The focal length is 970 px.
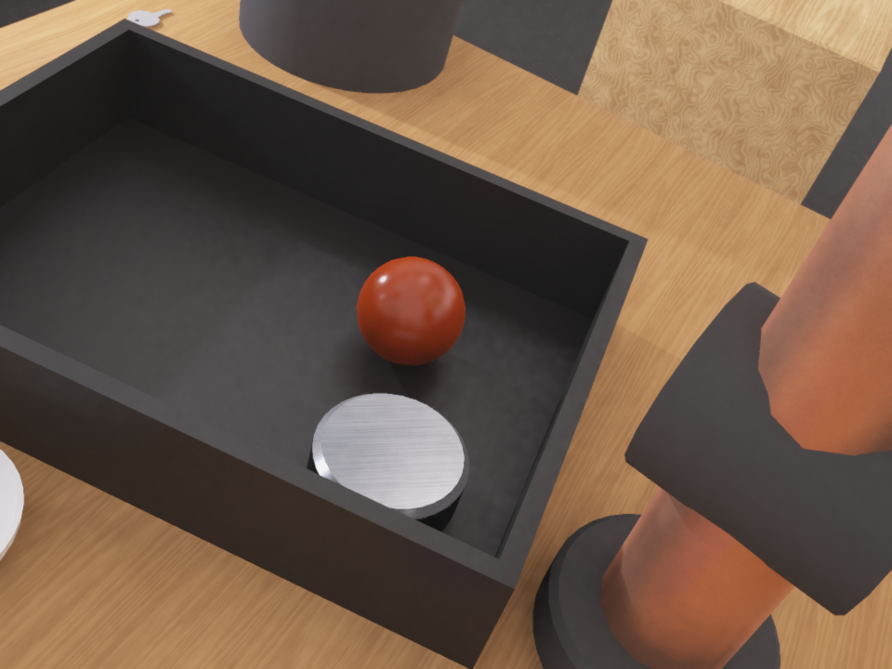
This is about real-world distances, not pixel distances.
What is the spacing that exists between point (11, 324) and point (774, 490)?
1.400 feet

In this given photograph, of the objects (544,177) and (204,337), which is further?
(544,177)

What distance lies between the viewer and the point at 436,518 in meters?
0.498

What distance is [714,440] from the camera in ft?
1.186

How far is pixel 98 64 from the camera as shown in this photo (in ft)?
2.167

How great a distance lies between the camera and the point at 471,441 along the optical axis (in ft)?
1.885

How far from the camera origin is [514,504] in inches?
21.59

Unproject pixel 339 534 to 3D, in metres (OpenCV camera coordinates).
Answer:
(-0.049, 0.092, 0.444)

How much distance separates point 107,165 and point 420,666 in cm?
41.7

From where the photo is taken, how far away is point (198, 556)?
18.97 inches

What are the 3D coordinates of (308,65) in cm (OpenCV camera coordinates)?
(-11.7, -22.8, 81.9)

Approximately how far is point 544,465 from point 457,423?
0.114 meters

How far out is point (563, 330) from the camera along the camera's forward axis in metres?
0.668

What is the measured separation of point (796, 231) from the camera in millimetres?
840

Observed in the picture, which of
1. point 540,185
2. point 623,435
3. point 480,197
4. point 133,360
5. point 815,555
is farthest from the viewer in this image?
point 540,185

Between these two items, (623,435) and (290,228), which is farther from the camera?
(290,228)

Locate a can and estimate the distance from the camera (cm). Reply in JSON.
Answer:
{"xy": [393, 455], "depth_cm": 50.8}

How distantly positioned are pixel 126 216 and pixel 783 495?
0.467m
